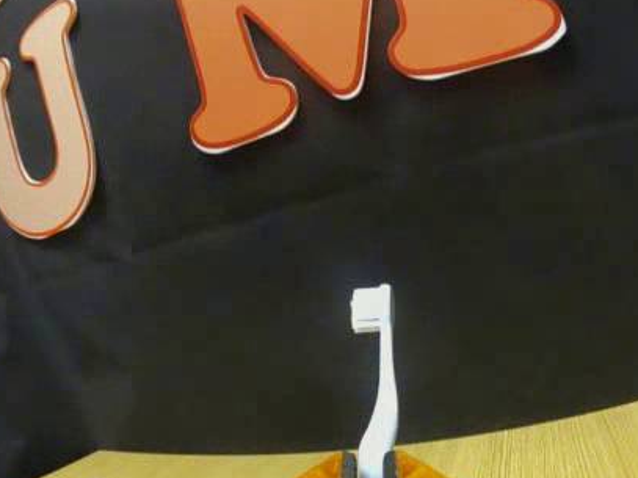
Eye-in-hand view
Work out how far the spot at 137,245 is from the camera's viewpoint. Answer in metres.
0.589
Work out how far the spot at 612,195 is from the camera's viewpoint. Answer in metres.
0.385
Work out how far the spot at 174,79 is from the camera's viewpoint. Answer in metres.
0.511
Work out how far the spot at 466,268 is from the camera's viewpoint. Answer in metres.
0.454
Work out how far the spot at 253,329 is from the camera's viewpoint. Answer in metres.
0.558
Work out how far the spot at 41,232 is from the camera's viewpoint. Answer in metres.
0.652
